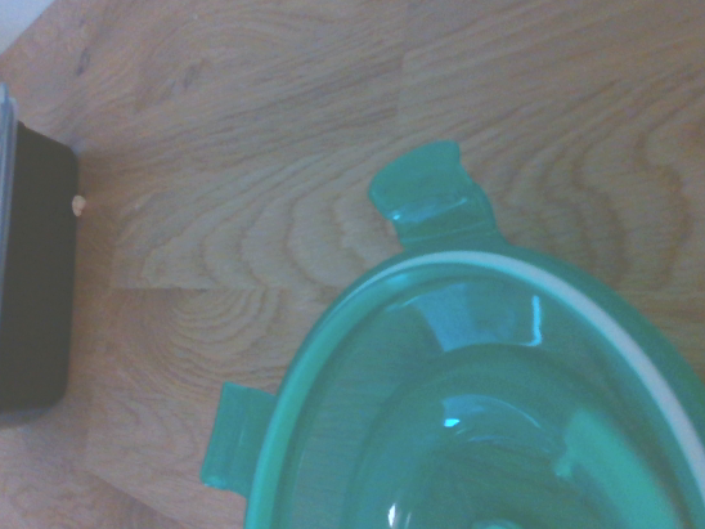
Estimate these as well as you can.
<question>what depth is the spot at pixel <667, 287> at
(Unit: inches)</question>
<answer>Relative to the camera, the spot at pixel <667, 287> sits at a depth of 6.3 in.</answer>
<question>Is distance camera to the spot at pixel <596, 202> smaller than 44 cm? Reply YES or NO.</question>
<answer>YES</answer>
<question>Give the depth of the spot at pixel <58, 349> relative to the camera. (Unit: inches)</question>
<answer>Measured from the camera, the spot at pixel <58, 349> is 16.7 in away.</answer>
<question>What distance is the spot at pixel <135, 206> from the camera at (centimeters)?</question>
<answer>In this image, the depth of the spot at pixel <135, 206> is roughly 38.9 cm.</answer>
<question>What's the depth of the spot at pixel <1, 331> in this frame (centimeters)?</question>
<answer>Measured from the camera, the spot at pixel <1, 331> is 40.7 cm away.</answer>
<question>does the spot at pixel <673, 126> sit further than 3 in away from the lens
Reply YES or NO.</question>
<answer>YES</answer>
